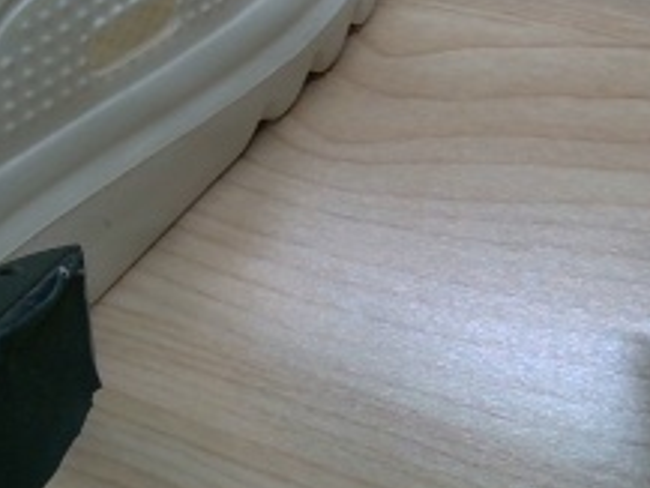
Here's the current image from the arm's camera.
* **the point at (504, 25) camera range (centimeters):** 14.0
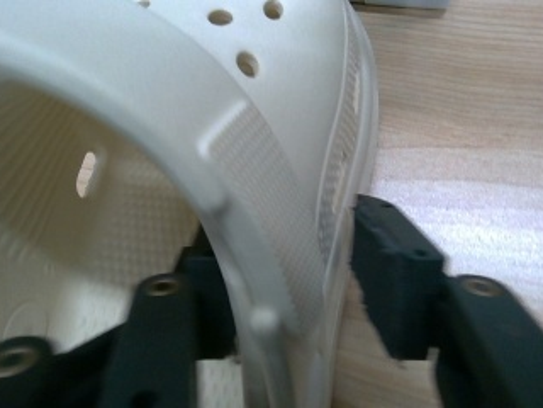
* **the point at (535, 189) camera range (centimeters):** 12.8
